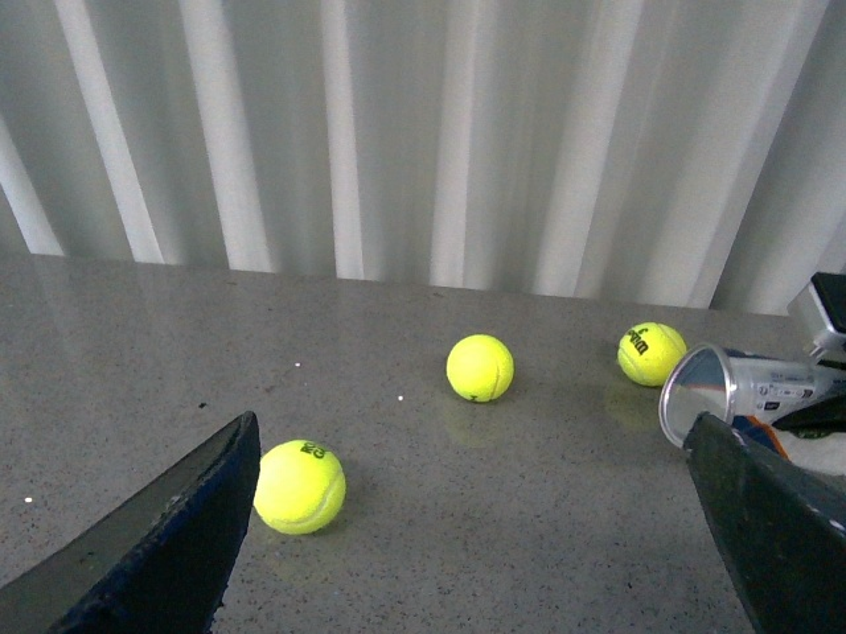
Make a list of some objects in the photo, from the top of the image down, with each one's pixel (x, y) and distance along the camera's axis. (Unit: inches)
1. yellow tennis ball: [648, 353], 21.1 in
2. yellow tennis ball: [480, 367], 19.6 in
3. yellow tennis ball: [300, 488], 14.2 in

